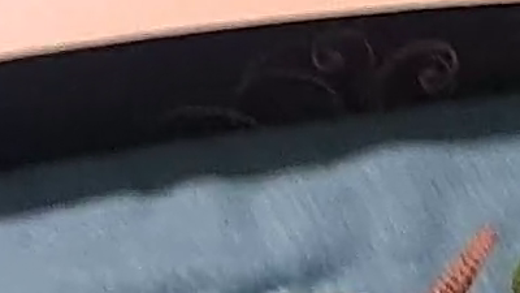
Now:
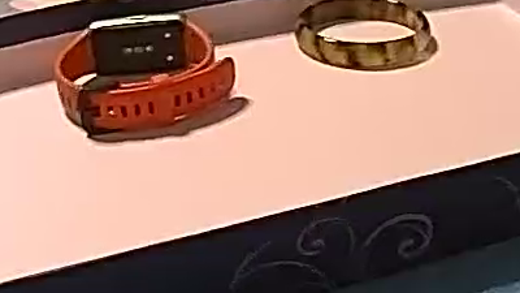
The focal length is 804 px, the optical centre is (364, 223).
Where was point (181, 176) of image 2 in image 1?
out of view
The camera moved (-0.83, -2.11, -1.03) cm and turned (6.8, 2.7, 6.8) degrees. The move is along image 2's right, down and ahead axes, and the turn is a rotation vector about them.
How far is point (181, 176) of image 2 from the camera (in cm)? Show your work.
Match in image 1: out of view, so can't triangulate
Estimated depth: about 26.8 cm
